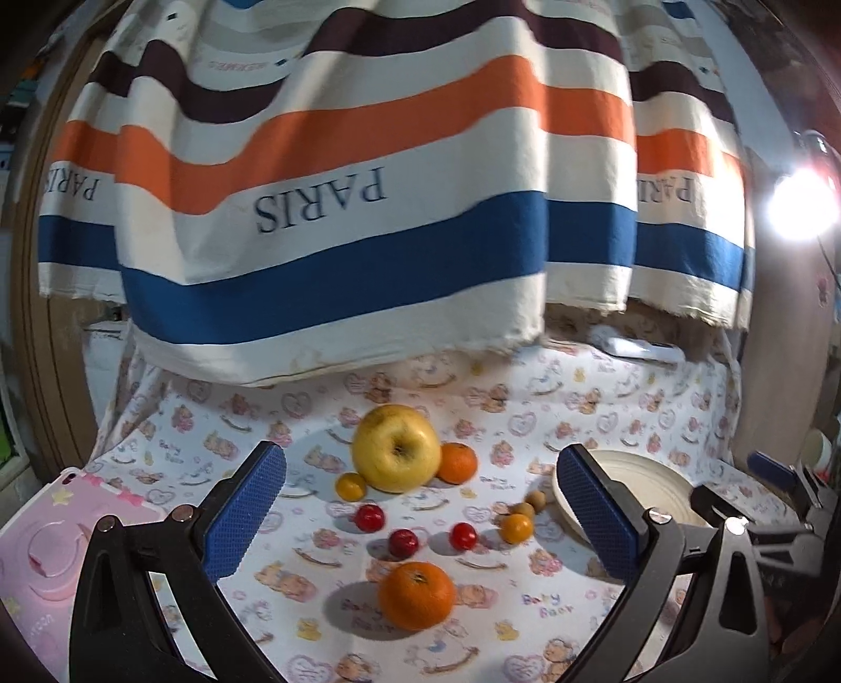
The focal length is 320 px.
Considering the gripper fingers open to 1.3 in, is the yellow apple too wide to fit between them? (Y/N)
=> Y
Toward the small yellow fruit located at [351, 487], how far does the large orange located at [419, 593] need to go in each camera direction: left/right, up/down, forward/back?
=> left: 2.5 in, up: 0.7 in, forward: 5.0 in
From where the camera sits, is the yellow apple farther or closer than the large orange located at [419, 593]?
=> farther
If the large orange located at [419, 593] is your reference, is the yellow apple up or down in this image?
=> up
